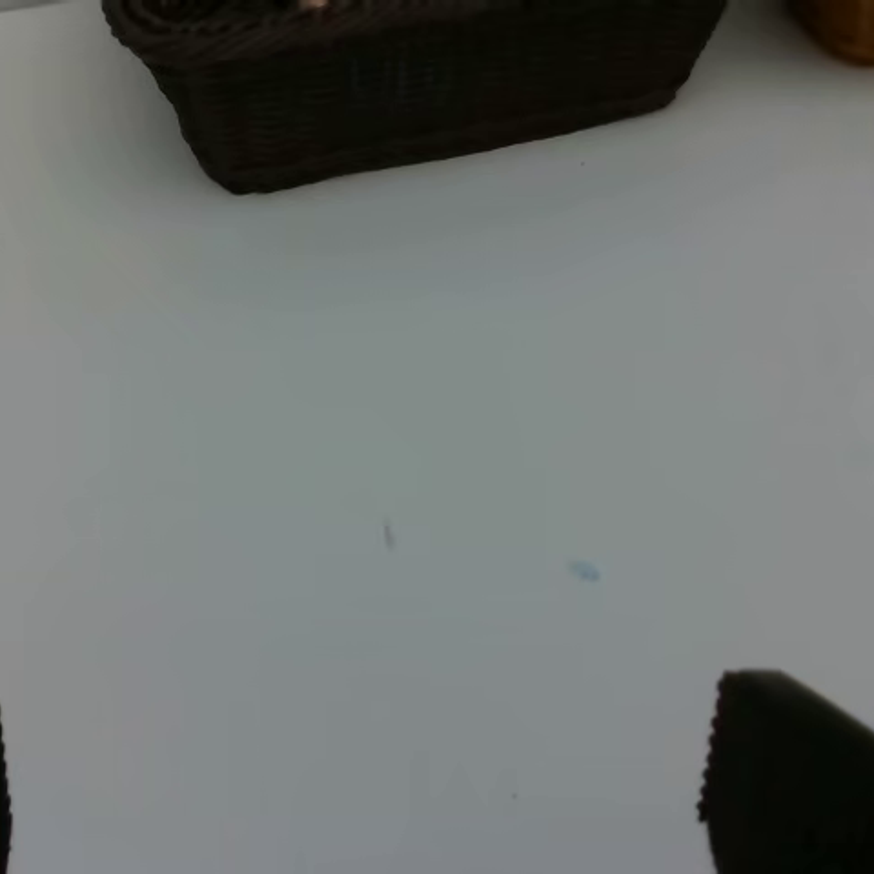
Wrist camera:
**From the jaws, how far left or right is the dark basket seen at 288,95?**
16 millimetres to the left

**Looking down the gripper's axis, how far ahead of the tips is the dark basket seen at 288,95?**
Approximately 362 millimetres

